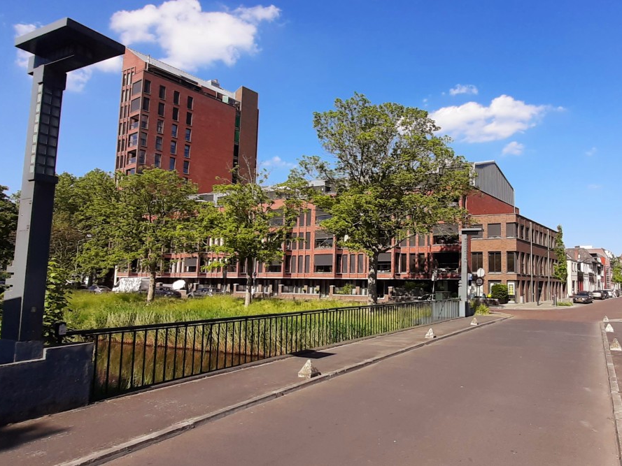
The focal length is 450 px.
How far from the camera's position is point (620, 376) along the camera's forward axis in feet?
33.5

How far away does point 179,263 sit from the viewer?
242ft

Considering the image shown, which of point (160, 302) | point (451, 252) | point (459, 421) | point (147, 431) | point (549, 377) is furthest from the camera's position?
point (451, 252)

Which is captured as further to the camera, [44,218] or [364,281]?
[364,281]

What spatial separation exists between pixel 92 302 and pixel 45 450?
75.5 feet

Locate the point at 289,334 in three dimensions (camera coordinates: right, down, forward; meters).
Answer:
(-0.66, 3.10, 13.77)

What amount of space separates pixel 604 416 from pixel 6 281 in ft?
28.7

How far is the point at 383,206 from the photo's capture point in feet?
97.8

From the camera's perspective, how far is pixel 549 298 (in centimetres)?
6599

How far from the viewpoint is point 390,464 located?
483cm

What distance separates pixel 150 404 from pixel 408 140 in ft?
84.3

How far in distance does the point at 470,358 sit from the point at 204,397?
769 centimetres

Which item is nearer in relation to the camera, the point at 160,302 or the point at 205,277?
the point at 160,302

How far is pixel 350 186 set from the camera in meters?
31.4

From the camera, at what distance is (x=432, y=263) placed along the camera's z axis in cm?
5559

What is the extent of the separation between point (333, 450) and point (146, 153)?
73.9 m

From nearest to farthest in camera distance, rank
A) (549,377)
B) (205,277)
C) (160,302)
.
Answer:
(549,377) < (160,302) < (205,277)

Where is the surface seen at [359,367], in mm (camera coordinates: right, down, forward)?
(1075, 3014, 10128)

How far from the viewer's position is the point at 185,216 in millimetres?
33549

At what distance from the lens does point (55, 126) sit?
614 cm

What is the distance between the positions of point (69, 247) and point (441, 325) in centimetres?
3919

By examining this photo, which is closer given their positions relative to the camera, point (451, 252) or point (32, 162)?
point (32, 162)

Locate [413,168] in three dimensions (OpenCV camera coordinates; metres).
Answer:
(6.75, -4.26, 30.16)
